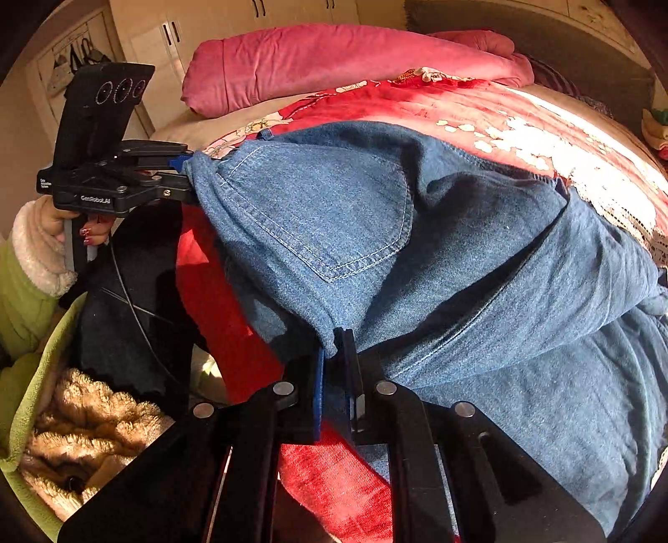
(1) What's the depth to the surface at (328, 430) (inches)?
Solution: 4.5
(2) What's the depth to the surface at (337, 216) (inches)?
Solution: 5.4
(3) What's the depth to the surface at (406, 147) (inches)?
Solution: 5.9
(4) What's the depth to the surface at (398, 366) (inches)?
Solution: 4.0
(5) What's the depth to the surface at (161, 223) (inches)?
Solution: 10.9
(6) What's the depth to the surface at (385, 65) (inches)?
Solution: 19.2
